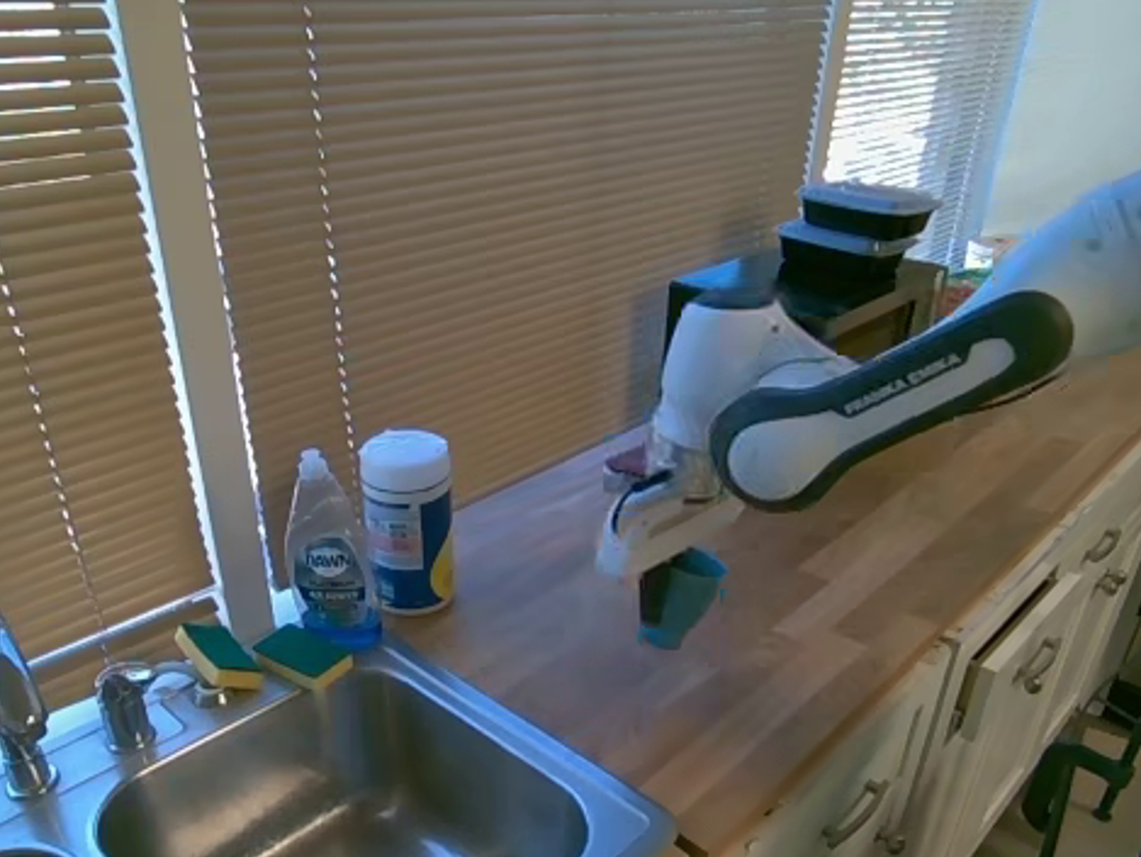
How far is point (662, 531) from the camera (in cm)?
91.3
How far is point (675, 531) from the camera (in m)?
0.93
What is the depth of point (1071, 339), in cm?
65.8
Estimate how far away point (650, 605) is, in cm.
100.8
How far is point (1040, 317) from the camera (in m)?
0.65
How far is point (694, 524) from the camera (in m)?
0.95
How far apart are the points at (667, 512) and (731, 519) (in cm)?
13.2
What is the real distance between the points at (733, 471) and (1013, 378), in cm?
20.0
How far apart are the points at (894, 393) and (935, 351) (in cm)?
3.8
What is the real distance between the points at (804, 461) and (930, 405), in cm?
9.4
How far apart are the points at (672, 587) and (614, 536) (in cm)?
14.2
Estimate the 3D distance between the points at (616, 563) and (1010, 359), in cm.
36.1
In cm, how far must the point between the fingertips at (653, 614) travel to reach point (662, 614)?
1.3
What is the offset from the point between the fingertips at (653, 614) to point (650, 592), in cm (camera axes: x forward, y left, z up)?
-2.9, 0.7, 2.4
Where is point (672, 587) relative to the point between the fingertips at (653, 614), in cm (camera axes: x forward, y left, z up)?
-2.5, -1.6, 2.9
